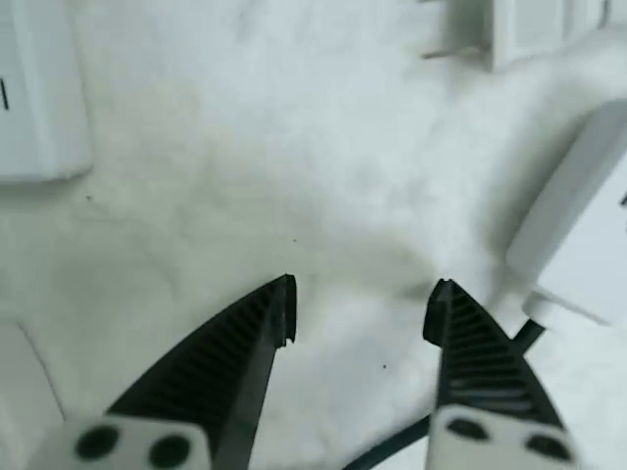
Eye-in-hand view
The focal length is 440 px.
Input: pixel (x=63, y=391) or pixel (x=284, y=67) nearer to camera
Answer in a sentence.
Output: That would be pixel (x=284, y=67).
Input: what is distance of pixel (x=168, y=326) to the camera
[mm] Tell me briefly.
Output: About 156 mm from the camera.
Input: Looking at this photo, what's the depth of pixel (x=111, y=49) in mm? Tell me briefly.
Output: Estimated at 135 mm.
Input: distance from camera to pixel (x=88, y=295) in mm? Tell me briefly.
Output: Around 155 mm.
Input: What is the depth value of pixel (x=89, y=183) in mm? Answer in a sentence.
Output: The depth is 146 mm.
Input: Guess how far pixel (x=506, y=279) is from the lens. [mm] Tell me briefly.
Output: Somewhere near 142 mm.
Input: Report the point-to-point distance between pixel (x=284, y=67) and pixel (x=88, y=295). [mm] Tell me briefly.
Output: Around 102 mm.
